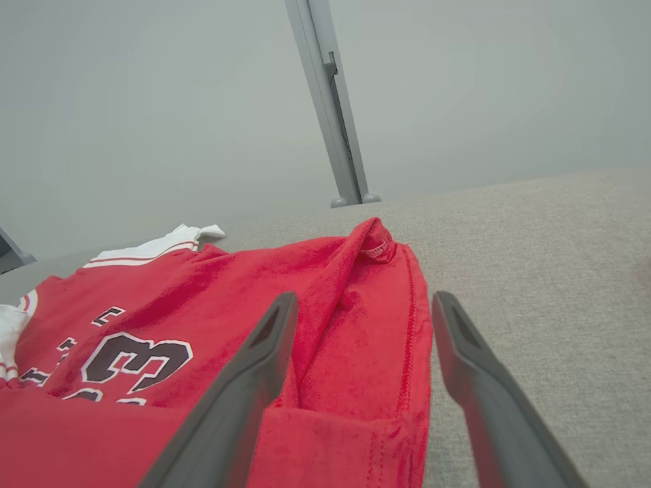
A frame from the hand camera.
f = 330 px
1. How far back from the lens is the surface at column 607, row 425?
4.9 inches.
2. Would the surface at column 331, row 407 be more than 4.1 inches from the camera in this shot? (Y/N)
Y.
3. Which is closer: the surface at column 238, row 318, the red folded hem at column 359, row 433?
The red folded hem at column 359, row 433.
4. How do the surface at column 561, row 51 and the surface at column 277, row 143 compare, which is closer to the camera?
The surface at column 561, row 51.
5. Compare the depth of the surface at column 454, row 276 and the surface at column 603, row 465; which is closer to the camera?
The surface at column 603, row 465.
